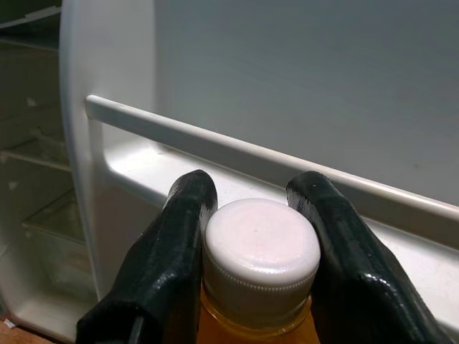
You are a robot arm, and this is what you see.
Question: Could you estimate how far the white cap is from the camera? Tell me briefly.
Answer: The white cap has a depth from the camera of 2.6 in.

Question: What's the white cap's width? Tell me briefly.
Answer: For the white cap, the width is 1.0 in.

